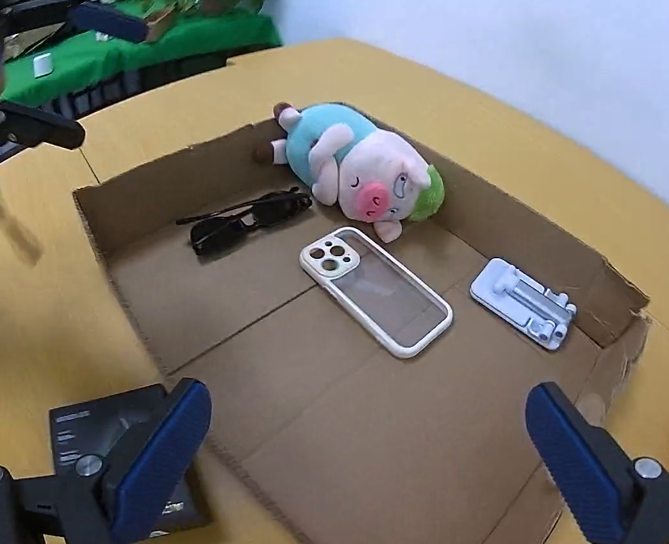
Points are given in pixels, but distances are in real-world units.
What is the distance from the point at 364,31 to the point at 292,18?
315 mm

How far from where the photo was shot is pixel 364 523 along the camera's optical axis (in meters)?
0.233

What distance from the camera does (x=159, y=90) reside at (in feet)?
2.185

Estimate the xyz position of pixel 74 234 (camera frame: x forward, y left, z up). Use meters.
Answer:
(0.400, 0.315, 0.044)

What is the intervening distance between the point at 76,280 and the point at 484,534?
0.442m

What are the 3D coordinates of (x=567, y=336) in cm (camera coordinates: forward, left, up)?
(34.9, -23.6, -6.7)

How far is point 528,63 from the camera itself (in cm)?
68.8

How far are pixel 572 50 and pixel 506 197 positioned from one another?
0.534 meters

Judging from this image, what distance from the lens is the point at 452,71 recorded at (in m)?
0.837

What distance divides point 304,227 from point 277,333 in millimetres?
134

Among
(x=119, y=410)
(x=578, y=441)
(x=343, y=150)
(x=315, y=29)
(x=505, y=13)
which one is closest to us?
(x=578, y=441)

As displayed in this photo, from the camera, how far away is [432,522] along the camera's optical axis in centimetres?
23.4

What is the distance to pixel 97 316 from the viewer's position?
1.087ft

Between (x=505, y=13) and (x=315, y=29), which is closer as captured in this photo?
(x=505, y=13)

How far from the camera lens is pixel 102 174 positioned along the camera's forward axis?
1.562 feet

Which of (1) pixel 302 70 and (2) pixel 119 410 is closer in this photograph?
(2) pixel 119 410

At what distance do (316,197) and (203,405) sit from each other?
0.345m

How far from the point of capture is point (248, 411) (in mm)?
285

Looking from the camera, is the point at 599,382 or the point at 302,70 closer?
the point at 599,382

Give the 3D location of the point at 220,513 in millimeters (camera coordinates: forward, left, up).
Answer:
(234, 84, -170)

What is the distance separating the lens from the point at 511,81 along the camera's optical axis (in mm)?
742

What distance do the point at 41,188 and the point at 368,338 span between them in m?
0.509

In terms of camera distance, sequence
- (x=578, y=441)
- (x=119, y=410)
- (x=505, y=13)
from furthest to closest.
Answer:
(x=505, y=13)
(x=119, y=410)
(x=578, y=441)
